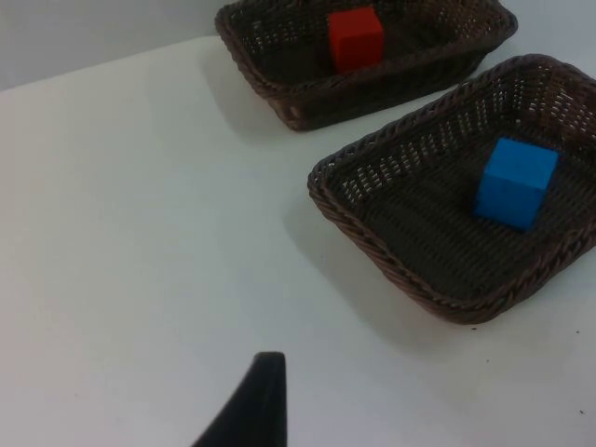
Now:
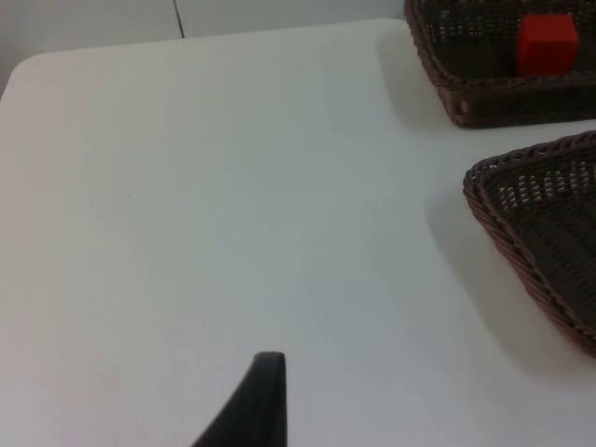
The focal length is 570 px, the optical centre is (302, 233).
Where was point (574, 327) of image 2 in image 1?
[432, 300]
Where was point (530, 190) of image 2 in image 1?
[370, 179]
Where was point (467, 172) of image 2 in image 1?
[309, 175]
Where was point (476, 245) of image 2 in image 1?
[335, 241]
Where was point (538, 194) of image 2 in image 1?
[378, 181]
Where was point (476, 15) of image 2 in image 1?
[286, 21]
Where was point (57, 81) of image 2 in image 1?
out of view
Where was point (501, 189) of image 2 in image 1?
[344, 184]
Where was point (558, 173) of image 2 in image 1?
[391, 158]
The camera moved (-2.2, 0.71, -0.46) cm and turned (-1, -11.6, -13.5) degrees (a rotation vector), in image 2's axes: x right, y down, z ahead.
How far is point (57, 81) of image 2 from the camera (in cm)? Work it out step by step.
In image 1: out of view, so can't triangulate
Depth by eye ~ 69.1 cm
